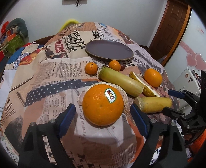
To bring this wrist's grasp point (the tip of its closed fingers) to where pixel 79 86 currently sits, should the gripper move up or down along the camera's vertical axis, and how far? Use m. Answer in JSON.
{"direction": "up", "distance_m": 0.027}

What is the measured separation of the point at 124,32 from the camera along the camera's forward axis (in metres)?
1.465

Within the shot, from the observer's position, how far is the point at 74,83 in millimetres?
170

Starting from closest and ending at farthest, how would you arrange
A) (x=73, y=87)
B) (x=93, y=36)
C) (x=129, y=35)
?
(x=73, y=87)
(x=93, y=36)
(x=129, y=35)

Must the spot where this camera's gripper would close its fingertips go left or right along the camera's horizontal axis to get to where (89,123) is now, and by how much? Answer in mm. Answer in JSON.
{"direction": "left", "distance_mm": 23}

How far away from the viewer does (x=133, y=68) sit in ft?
0.839

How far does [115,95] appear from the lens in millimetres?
106

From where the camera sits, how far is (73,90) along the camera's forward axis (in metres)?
0.158

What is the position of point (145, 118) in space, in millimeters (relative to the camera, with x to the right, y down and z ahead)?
(47, 39, 73)

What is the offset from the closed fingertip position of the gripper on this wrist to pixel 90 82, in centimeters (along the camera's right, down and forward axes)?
(-3.0, -3.7, 5.5)

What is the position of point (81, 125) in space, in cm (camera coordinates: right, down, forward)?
(-3.7, 7.1, 11.8)

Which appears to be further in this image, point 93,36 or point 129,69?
point 93,36

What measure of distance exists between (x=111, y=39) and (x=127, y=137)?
48.5 cm

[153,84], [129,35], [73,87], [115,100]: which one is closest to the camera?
[115,100]

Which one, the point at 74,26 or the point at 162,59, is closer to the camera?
the point at 74,26

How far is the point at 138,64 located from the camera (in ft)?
0.906

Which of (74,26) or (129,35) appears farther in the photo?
(129,35)

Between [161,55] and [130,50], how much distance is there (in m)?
1.984

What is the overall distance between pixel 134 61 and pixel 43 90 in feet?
1.034

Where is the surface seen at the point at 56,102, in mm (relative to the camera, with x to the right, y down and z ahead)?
(-90, 36, 131)

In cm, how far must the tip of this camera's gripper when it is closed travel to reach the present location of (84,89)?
6.1

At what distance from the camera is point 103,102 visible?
0.097 metres

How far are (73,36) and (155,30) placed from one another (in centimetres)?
230.4

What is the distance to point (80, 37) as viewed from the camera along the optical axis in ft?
1.266

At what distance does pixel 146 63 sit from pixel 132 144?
0.300m

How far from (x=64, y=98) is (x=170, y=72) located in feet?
4.927

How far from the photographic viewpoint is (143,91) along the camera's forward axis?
0.182 meters
